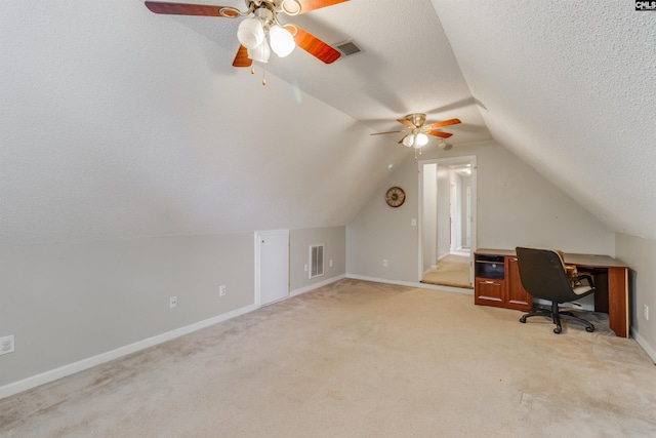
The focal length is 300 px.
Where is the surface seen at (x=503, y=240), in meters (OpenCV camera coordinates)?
(2.72, 0.33, 4.57)

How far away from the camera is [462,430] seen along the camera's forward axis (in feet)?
5.72

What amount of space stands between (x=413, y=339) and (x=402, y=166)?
3214 millimetres

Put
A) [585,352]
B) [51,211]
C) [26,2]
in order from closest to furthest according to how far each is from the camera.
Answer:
[26,2], [51,211], [585,352]

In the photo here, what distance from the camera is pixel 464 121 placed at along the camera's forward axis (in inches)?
148

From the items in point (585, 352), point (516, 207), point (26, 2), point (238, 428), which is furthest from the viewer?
point (516, 207)

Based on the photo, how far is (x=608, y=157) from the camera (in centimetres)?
175

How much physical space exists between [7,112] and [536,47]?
2.65 meters

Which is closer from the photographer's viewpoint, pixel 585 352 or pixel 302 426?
pixel 302 426

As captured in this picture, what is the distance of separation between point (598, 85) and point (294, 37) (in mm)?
1378

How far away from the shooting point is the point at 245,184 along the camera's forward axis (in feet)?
10.5

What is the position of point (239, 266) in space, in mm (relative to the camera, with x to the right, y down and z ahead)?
(-1144, 608, 3807)

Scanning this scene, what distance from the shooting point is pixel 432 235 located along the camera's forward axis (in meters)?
6.46

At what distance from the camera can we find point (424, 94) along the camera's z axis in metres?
2.89

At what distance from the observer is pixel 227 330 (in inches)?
128

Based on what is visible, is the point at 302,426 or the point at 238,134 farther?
the point at 238,134

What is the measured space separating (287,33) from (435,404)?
94.3 inches

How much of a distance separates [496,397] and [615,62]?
2.07m

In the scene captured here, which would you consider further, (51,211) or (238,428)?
(51,211)

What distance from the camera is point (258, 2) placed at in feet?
4.80

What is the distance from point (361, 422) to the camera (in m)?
1.82

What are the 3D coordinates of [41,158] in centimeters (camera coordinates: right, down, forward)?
(-181, -38, 187)

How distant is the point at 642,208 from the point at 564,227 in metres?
2.29
